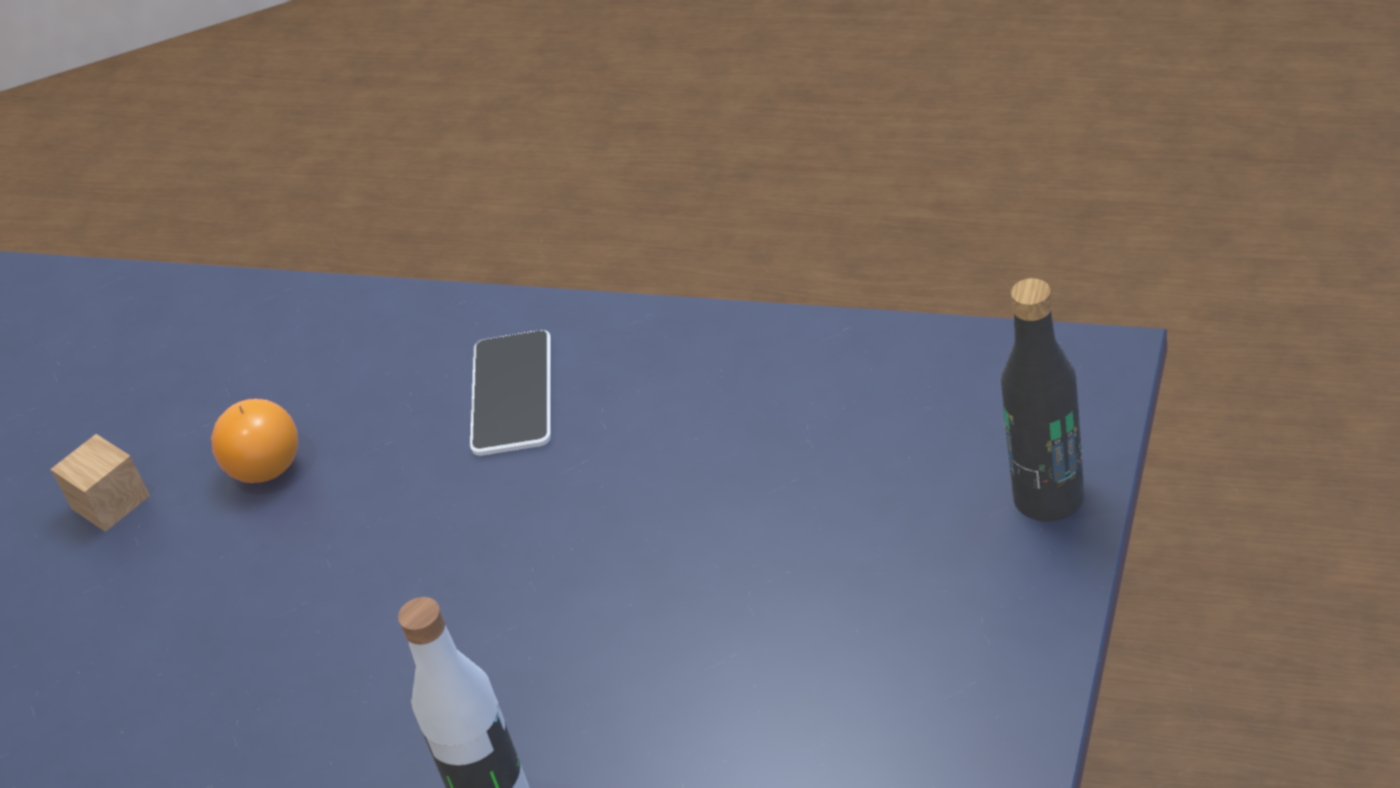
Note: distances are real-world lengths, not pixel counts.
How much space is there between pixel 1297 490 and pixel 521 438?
1161 millimetres

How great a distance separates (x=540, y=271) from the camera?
3275 millimetres

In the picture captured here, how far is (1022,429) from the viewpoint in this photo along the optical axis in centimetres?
175.2

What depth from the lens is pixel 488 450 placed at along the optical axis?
78.26 inches

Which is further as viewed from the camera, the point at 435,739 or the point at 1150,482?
the point at 1150,482

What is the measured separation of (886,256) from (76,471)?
1.468 m

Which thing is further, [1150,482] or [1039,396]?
[1150,482]

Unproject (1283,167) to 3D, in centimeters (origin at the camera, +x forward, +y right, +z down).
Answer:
(315.6, 84.6, -32.8)

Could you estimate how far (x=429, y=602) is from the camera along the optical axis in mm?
1555

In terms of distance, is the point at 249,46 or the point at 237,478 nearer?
the point at 237,478

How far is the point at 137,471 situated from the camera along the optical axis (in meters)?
2.008

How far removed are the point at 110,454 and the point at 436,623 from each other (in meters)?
0.588

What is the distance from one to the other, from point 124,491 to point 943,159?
1.641m

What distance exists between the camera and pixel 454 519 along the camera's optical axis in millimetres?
1940

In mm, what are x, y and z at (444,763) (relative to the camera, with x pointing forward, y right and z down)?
(1627, -191, 276)

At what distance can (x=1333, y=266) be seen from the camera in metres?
2.989

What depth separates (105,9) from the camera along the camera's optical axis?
3.864 meters
